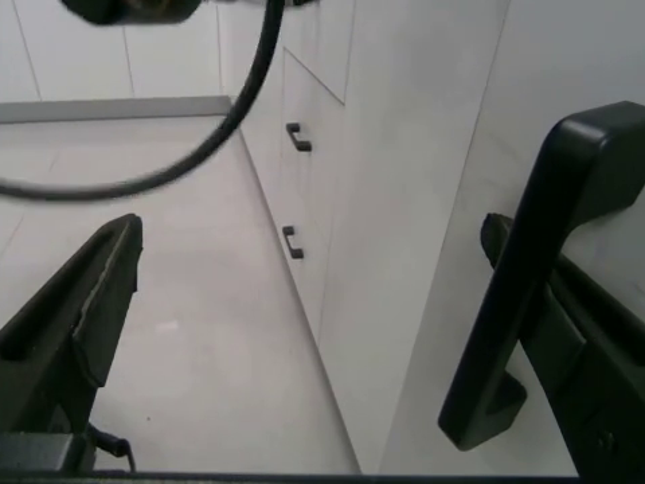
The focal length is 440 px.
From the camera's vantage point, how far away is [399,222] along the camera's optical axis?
1.435 ft

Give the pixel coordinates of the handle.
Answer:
[544, 256]

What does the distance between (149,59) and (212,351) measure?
4.794 feet

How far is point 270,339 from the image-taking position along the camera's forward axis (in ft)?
3.148

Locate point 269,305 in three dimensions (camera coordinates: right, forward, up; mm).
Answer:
(-129, 1039, -151)

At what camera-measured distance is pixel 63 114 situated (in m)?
1.846

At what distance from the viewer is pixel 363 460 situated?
577mm

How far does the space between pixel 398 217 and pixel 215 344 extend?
24.78 inches

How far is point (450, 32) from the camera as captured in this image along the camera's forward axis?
334 mm

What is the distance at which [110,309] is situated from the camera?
0.314 feet

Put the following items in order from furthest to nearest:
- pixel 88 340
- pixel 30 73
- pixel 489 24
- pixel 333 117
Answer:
pixel 30 73 > pixel 333 117 > pixel 489 24 > pixel 88 340

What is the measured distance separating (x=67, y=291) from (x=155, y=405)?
81.6cm

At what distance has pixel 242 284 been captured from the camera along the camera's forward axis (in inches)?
42.99

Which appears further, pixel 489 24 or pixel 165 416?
pixel 165 416

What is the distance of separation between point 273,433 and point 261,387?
0.320 ft

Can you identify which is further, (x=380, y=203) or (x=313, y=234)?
(x=313, y=234)

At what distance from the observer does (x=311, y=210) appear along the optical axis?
76.9 cm

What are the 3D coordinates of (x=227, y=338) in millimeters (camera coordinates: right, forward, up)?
(-209, 948, -209)
